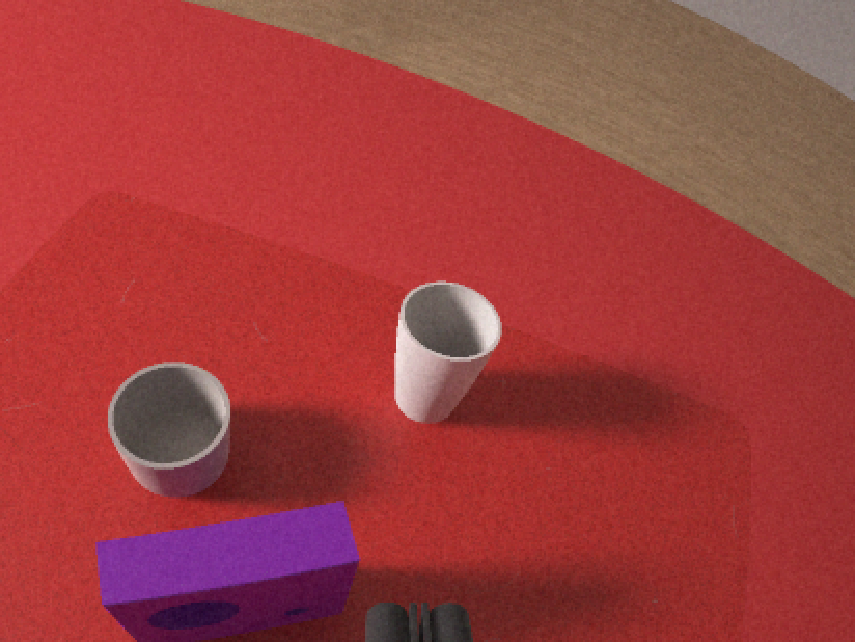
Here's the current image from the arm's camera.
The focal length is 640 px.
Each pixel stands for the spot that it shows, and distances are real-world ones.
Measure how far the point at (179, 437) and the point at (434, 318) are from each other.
Approx. 0.134 metres.
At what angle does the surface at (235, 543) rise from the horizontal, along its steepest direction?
Approx. 0 deg.
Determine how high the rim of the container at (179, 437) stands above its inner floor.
Approx. 0.030 metres.
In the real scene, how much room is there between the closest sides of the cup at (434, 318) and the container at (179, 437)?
Approx. 0.078 metres.
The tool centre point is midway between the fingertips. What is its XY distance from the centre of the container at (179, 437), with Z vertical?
Approx. 0.142 metres.
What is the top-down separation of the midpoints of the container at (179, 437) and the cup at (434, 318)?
Approx. 0.126 metres.
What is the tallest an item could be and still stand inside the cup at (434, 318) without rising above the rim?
Approx. 0.058 metres.
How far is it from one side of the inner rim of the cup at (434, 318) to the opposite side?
Approx. 0.042 metres.
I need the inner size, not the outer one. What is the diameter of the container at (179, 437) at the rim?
Approx. 0.049 metres.
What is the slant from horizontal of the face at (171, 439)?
Approx. 0 deg.
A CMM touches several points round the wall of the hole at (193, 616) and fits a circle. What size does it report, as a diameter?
Approx. 0.034 metres.
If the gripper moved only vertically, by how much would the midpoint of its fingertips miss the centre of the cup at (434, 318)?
Approx. 0.161 metres.
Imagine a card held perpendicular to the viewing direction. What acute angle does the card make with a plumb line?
Approx. 47 deg.
